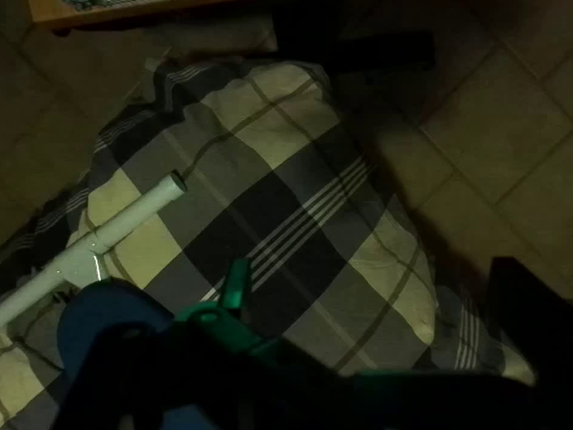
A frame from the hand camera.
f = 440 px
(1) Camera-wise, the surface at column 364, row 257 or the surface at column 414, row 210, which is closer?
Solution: surface at column 364, row 257
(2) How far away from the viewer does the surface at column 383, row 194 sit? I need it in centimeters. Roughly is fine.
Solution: 68
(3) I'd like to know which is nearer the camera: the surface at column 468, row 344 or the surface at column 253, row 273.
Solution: surface at column 253, row 273
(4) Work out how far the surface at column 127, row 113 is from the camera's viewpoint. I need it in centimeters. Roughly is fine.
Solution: 64
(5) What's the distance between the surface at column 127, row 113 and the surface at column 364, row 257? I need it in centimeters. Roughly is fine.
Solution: 39
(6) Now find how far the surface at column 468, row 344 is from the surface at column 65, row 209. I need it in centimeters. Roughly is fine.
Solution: 59
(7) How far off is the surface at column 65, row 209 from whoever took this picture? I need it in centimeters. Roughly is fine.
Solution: 62
